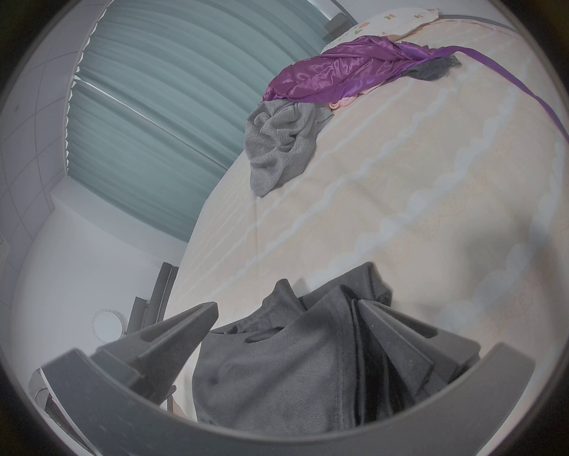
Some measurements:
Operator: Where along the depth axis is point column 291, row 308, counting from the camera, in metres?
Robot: 0.12
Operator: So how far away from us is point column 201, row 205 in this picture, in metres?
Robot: 1.82
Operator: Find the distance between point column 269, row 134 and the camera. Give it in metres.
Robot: 0.23
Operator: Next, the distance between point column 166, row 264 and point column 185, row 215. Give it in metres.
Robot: 0.82
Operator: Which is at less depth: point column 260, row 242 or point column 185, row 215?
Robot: point column 260, row 242
